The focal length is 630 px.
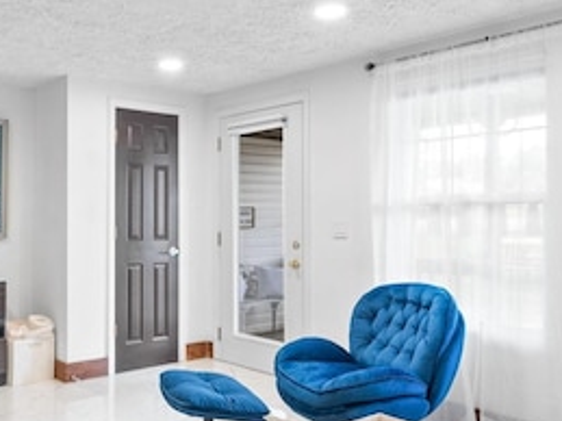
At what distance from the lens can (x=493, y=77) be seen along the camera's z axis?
3.80 metres

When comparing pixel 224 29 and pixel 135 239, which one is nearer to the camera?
pixel 224 29

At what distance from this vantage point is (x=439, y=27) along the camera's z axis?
3863 mm

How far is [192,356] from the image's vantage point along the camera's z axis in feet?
18.3

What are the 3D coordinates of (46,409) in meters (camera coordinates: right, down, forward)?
(-1.57, 1.33, 4.01)

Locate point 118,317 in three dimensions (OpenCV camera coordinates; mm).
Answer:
(-1351, 885, 5037)

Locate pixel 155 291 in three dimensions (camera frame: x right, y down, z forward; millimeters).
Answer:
(-1095, 700, 5299)

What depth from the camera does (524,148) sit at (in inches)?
145

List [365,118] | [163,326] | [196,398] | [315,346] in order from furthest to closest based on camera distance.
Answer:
[163,326]
[365,118]
[315,346]
[196,398]

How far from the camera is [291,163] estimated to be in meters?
4.98

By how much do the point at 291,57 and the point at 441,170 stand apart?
1291 millimetres

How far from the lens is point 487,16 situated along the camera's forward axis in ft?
12.1

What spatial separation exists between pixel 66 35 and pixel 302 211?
214 centimetres

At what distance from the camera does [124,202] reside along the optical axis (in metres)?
5.08

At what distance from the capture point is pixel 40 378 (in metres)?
4.69

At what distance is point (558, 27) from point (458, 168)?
87 centimetres

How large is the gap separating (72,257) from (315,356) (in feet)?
7.10

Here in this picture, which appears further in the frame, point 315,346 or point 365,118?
point 365,118

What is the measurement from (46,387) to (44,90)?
238 cm

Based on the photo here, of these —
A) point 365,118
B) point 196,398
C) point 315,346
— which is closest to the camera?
point 196,398

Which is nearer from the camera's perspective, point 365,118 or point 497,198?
point 497,198

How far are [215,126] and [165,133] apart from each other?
1.54 ft

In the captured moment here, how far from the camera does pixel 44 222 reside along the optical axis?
495cm
